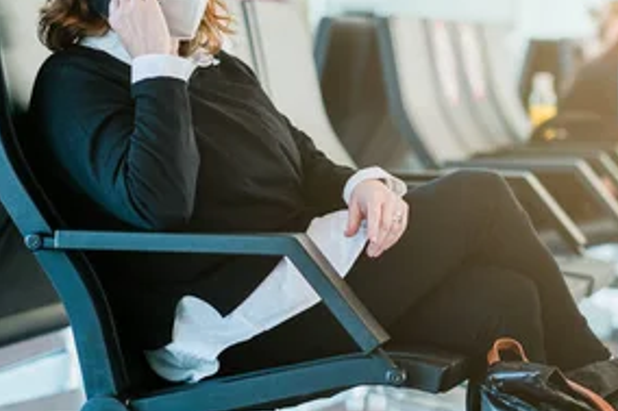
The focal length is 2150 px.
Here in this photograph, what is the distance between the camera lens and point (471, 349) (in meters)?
2.99

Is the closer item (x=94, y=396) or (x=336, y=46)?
(x=94, y=396)

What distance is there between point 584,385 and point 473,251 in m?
0.32

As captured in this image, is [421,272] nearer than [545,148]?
Yes

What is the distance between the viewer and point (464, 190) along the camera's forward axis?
307cm

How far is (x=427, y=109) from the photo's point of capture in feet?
17.9

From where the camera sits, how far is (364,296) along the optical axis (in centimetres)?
302

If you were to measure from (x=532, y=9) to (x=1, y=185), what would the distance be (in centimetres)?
1009

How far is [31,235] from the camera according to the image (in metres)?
2.90

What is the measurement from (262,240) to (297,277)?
5.6 inches

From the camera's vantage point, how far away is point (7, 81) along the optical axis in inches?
117

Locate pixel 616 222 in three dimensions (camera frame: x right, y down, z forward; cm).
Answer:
(74, 4, 513)

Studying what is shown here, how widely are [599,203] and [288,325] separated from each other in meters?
2.21

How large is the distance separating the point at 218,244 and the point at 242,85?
0.51 metres

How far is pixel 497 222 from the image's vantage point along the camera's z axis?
122 inches

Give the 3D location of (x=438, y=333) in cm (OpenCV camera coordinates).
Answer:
(18, 18, 303)

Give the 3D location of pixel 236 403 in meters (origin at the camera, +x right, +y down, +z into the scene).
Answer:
(-0.10, 0.27, 2.90)

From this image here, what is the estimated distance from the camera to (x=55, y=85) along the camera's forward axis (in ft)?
9.80

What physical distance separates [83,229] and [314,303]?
331 millimetres

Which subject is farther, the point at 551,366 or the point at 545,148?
the point at 545,148

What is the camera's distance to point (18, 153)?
2.94m
